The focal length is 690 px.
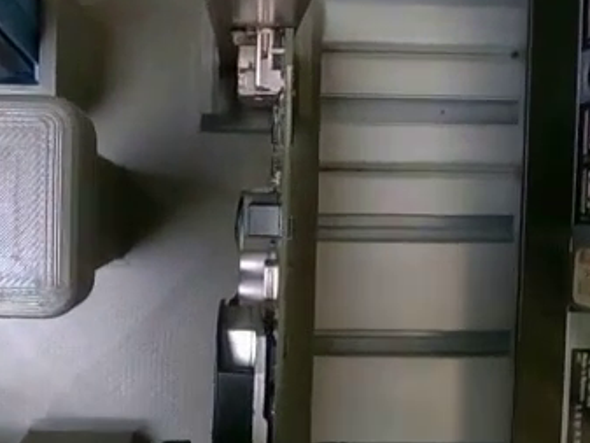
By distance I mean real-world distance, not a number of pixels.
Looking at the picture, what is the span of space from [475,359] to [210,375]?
91 millimetres

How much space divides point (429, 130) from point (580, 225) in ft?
0.182

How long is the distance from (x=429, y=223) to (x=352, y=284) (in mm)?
33

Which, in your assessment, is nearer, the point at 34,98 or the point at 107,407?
the point at 34,98

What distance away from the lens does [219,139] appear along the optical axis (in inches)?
8.85

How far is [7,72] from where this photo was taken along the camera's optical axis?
188 millimetres

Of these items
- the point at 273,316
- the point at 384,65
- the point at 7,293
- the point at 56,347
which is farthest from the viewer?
the point at 384,65

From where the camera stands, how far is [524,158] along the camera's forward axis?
0.738 feet

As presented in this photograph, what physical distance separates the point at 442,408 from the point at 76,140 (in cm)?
18.8

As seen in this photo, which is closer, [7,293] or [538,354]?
[7,293]

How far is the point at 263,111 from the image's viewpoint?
8.84 inches

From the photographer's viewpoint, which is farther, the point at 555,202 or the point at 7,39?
the point at 555,202

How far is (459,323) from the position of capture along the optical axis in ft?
0.795

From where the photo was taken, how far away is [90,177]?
3.69 inches

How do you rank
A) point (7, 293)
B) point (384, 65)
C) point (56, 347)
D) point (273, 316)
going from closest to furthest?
point (7, 293) → point (273, 316) → point (56, 347) → point (384, 65)

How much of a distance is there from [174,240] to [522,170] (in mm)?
112

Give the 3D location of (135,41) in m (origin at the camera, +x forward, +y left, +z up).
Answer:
(0.221, 0.052, 0.058)

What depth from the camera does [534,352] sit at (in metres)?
0.226

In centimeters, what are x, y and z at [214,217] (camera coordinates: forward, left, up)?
(22.5, 2.7, 0.1)

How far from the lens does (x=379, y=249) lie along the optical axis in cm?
23.8

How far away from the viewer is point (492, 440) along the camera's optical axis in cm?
24.4

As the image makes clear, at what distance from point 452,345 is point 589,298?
0.153ft

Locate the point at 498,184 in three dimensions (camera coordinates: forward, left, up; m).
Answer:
(0.244, -0.067, 0.012)
